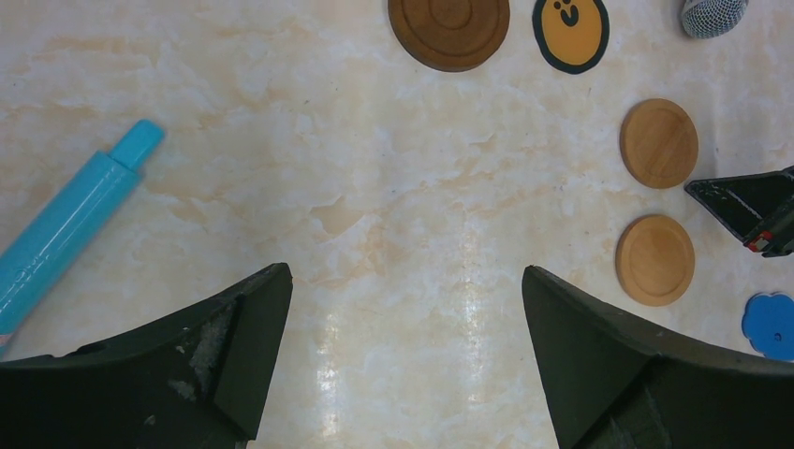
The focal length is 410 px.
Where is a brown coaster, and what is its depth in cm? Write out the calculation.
Location: (450, 32)
Edges: (396, 36), (505, 36)
Span in pixels = 505 - 396 = 109 px
True span ≈ 10.0 cm
Distance from the camera = focal length × true span / span in pixels = 410 × 10.0 / 109 = 37.6 cm
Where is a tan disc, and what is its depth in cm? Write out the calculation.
Location: (657, 131)
Edges: (659, 99), (659, 188)
Span in pixels = 188 - 99 = 89 px
True span ≈ 8.9 cm
Distance from the camera = focal length × true span / span in pixels = 410 × 8.9 / 89 = 41.0 cm
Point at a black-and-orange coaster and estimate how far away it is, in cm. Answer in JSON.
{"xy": [569, 21], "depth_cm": 38.6}
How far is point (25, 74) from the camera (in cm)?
28.7
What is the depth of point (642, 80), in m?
0.405
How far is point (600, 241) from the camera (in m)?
0.390
